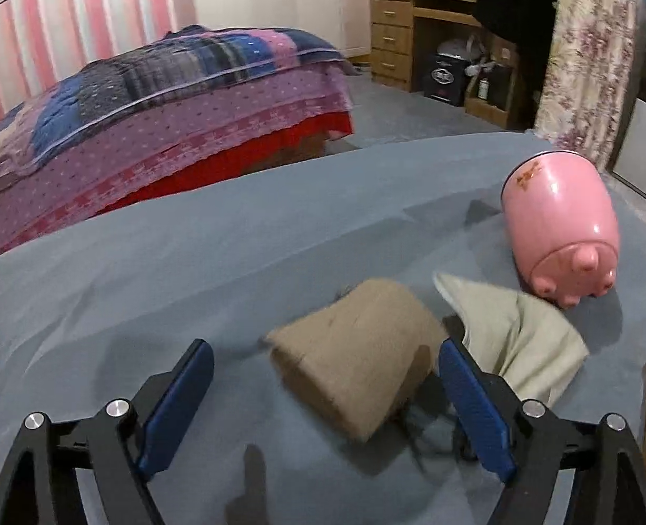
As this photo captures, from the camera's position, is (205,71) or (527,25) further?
(527,25)

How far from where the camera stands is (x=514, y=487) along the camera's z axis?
44 mm

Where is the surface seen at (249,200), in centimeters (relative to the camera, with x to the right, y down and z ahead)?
(-5.3, -4.5, 23.1)

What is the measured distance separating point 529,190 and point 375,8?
2.348m

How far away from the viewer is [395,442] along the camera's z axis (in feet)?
0.408

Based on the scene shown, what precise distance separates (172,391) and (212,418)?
0.066 m

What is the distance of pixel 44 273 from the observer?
19.2 cm

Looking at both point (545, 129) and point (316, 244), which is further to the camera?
point (545, 129)

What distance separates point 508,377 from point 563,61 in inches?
41.83

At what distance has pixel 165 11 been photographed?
5.989 feet

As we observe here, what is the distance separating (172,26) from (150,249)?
284.9 centimetres

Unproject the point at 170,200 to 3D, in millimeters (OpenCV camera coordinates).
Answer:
(-126, -50, 244)

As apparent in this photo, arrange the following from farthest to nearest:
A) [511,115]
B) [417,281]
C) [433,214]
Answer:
[511,115] → [433,214] → [417,281]

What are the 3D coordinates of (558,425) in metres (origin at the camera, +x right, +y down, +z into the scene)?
(0.059, 0.041, 0.058)

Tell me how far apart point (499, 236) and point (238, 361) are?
0.605 ft

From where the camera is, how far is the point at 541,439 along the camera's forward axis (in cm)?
5.5

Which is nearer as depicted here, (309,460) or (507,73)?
(309,460)

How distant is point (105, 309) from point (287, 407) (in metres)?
0.128

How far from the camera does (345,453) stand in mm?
123

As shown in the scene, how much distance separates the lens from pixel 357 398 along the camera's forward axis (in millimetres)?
111

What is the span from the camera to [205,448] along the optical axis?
0.123 metres

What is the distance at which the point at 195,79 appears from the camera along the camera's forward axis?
75.2 cm

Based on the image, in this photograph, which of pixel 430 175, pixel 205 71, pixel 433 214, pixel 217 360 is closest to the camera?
pixel 217 360
